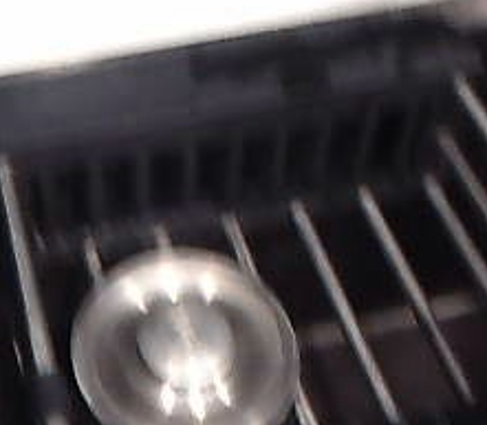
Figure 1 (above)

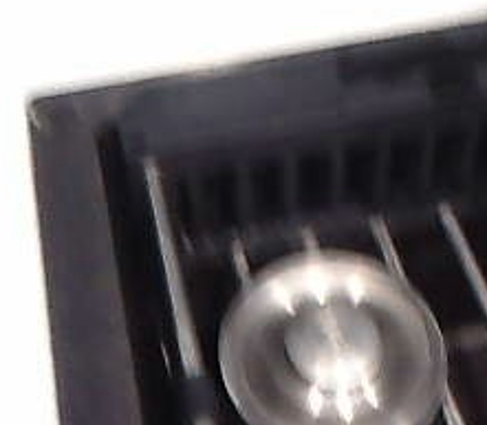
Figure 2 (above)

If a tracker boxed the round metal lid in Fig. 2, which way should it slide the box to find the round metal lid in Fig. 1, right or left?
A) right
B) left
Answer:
B) left
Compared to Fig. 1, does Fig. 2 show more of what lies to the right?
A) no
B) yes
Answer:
A) no
